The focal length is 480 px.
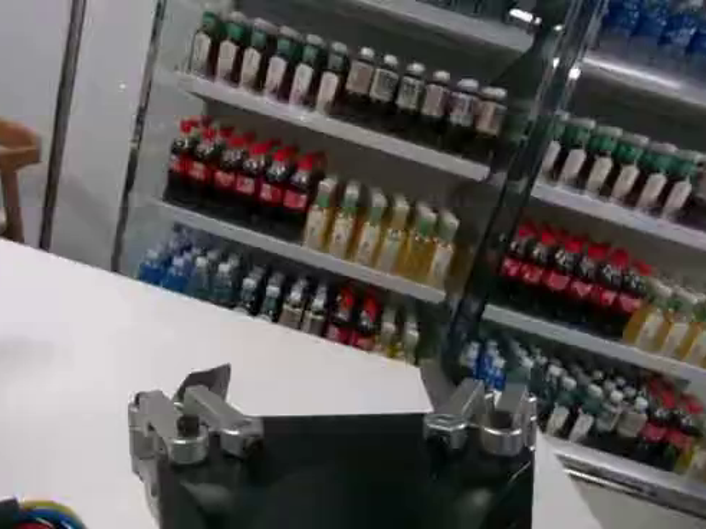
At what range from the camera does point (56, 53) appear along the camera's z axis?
1785 millimetres

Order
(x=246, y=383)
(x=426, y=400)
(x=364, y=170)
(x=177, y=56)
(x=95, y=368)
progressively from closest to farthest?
(x=95, y=368)
(x=246, y=383)
(x=426, y=400)
(x=177, y=56)
(x=364, y=170)

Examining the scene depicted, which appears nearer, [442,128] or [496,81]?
[442,128]

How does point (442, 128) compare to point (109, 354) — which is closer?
point (109, 354)

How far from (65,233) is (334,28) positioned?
1406 millimetres

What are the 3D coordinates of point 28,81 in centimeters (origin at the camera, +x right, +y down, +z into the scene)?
(-130.3, -73.6, 181.4)

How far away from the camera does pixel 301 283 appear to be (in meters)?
1.492

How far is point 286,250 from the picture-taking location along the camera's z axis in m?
1.337

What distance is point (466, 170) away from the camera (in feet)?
4.319

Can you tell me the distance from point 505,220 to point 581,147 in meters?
0.313

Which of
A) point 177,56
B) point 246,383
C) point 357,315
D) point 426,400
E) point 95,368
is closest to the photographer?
point 95,368

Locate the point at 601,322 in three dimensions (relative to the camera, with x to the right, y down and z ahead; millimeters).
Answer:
(718, 169, 1425)

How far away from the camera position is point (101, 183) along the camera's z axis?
189.7cm

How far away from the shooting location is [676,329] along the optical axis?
140.1cm

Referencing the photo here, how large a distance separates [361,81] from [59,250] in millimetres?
1538

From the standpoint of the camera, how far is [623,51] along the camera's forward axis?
1271 millimetres

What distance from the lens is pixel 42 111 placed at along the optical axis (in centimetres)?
184.0

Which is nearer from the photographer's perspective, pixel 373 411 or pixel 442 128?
pixel 373 411

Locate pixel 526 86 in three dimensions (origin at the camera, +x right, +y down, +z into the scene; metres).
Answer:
(0.431, -0.441, 1.222)

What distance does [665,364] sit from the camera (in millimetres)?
1393

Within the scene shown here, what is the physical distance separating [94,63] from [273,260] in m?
1.096

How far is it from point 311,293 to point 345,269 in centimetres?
18.5

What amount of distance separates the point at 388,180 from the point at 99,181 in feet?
3.919
